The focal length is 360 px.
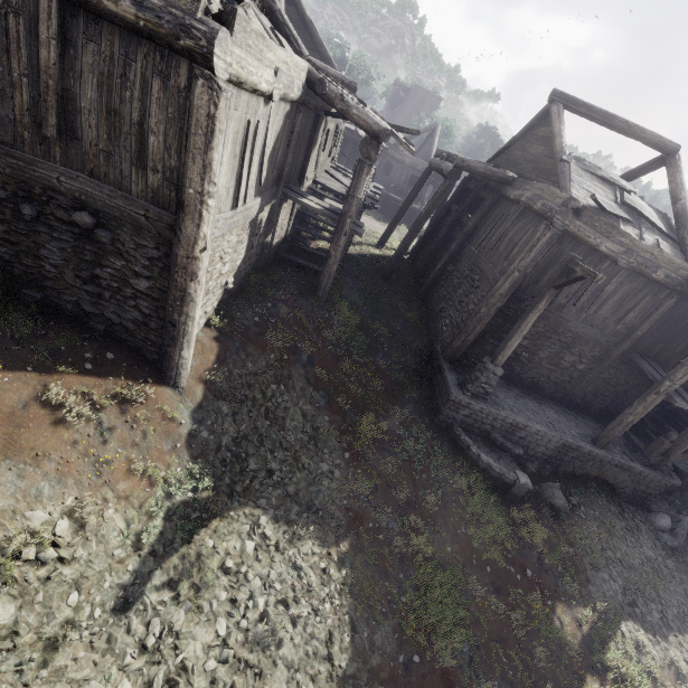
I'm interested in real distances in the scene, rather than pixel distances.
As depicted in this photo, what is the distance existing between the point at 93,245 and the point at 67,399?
2.54 meters

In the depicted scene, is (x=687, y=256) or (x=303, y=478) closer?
(x=303, y=478)

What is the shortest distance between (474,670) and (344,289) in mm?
11001

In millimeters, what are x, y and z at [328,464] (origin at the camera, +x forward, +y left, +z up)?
(8663, 374, -2930)

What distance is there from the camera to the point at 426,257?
58.6 ft

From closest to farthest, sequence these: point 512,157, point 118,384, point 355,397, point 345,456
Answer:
point 118,384 < point 345,456 < point 355,397 < point 512,157

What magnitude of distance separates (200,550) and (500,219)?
44.8 ft

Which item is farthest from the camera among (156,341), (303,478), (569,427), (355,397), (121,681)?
(569,427)

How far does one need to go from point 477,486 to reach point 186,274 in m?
8.92

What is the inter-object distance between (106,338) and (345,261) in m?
10.8

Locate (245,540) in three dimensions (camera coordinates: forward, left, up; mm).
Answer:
(6725, 1845, -3700)

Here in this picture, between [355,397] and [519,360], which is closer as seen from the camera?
[355,397]

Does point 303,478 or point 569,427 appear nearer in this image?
point 303,478

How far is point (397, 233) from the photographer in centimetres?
2567

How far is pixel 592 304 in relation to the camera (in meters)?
11.5

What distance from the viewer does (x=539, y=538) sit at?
9.37m

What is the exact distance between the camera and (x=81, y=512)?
17.0ft

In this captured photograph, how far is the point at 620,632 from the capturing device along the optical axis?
8.67 metres

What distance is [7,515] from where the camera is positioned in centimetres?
448

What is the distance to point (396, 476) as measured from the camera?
925 cm

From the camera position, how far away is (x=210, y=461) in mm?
7319

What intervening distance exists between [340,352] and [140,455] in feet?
19.8

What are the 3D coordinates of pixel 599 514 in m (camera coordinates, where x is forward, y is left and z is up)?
(11.25, -8.14, -5.42)
